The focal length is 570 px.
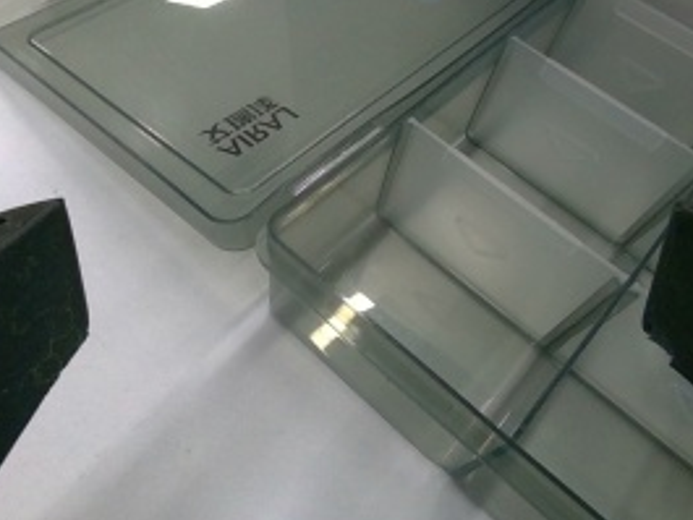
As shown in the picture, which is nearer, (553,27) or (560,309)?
(560,309)

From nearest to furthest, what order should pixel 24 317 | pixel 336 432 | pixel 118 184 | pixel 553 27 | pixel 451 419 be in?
pixel 24 317
pixel 451 419
pixel 336 432
pixel 118 184
pixel 553 27

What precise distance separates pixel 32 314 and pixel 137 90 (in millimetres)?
132

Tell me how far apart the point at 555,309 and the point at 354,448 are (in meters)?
0.061

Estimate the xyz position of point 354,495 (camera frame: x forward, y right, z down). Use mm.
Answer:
(134, 2, 56)

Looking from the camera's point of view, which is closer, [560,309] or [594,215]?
[560,309]

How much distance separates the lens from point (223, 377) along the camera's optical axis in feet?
0.470

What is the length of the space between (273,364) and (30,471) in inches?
2.39

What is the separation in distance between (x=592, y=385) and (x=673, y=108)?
0.101 m

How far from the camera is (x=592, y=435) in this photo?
5.87 inches

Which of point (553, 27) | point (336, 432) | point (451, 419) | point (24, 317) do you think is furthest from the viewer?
point (553, 27)

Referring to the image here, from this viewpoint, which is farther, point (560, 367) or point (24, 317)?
point (560, 367)

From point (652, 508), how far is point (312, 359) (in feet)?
0.303

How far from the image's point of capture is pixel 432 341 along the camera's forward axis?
0.157 m

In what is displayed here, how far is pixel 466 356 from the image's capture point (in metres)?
0.156

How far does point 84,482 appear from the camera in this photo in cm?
12.6

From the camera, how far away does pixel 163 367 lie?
0.142m

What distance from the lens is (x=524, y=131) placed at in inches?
7.06

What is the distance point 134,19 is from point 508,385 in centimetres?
17.8

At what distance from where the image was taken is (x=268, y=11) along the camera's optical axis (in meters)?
0.217

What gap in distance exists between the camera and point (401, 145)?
146 mm

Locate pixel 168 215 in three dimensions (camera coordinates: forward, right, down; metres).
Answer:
(0.165, -0.052, -0.013)

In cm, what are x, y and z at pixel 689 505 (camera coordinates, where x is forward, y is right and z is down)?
(14.3, 8.6, 6.2)
